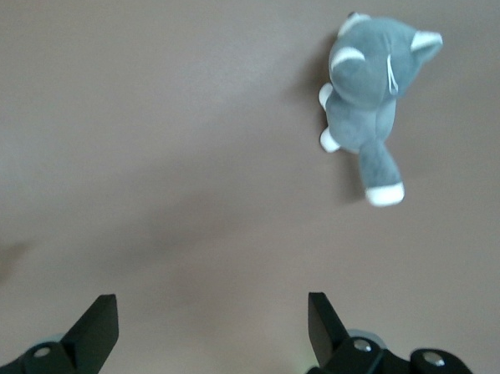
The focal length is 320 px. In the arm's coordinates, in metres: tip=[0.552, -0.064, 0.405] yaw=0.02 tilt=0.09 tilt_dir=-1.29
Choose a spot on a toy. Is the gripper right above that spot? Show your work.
Toy: at (378, 54)
Spot straight below the gripper: (220, 168)
Error right in the picture ≈ 0.196 m
Error up in the picture ≈ 0.163 m
Picture right, in the arm's axes = (cos(yaw), sin(yaw)) = (cos(0.02), sin(0.02)) = (1.000, 0.020)
Picture up, in the arm's axes = (-sin(yaw), cos(yaw)) = (-0.020, 1.000)
Move = error right × picture right + error up × picture up = 0.196 × (1.000, 0.020) + 0.163 × (-0.020, 1.000) = (0.193, 0.167) m
Target = tip + move = (0.552, -0.064) + (0.193, 0.167) = (0.745, 0.103) m
Distance to move = √(0.193² + 0.167²) = 0.255 m
Lined up (within 0.02 m)? 0.255 ≥ 0.02, so no
